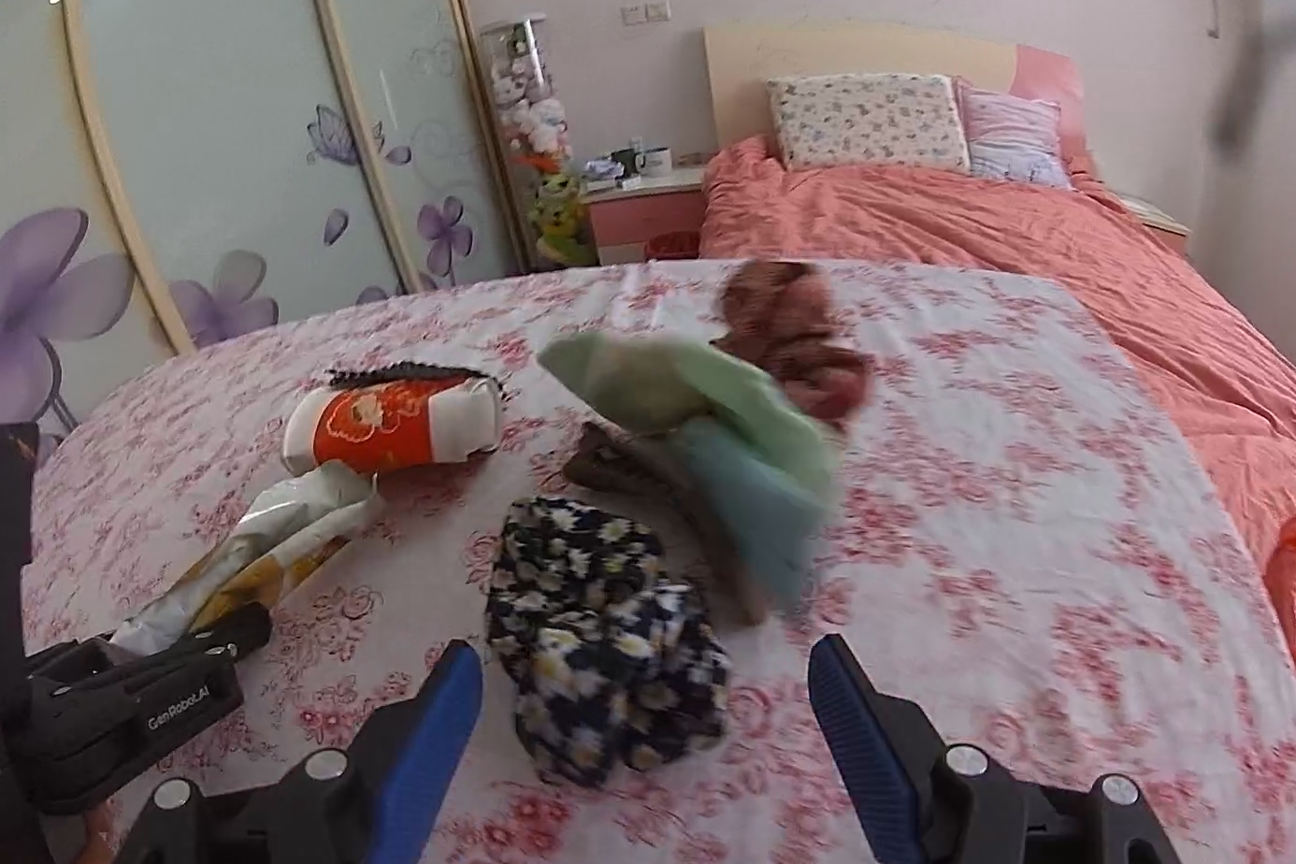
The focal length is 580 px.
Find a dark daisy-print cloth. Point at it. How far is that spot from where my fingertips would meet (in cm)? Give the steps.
Where the fingertips would meet: at (651, 668), depth ≈ 12.9 cm
Dark daisy-print cloth: at (616, 664), depth ≈ 12.6 cm
Forward = object depth - fingertip depth = 12.6 - 12.9 = -0.3 cm
Right of the fingertips ≈ -0.8 cm
Down from the fingertips ≈ -0.2 cm
Distance = √(forward² + right² + down²) = √((-0.3)² + (-0.8)² + (-0.2)²) = 0.9 cm
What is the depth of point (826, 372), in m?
0.202
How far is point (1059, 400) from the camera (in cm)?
23.7
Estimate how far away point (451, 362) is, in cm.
34.8
